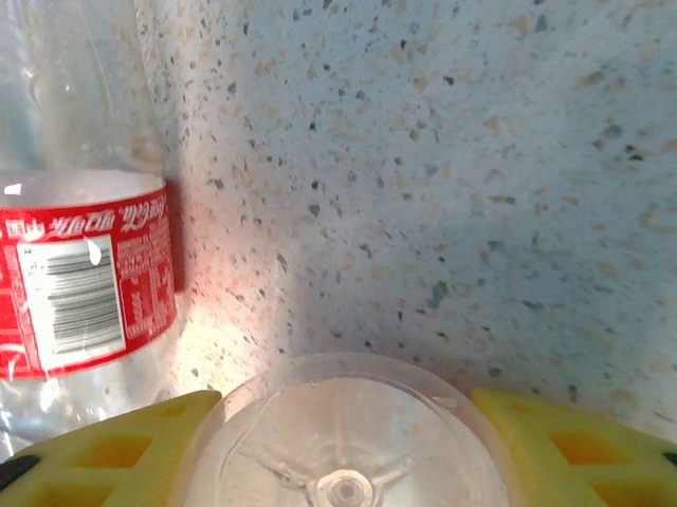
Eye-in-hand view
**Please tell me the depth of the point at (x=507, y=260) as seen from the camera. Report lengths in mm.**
approximately 85 millimeters

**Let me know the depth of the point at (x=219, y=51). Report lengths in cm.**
approximately 11.3 centimeters

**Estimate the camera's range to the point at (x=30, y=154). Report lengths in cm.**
approximately 19.1 centimeters

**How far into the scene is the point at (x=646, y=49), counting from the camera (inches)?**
approximately 2.5 inches

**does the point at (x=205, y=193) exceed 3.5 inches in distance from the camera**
yes

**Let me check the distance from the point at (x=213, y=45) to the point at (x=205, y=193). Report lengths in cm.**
approximately 4.3 centimeters

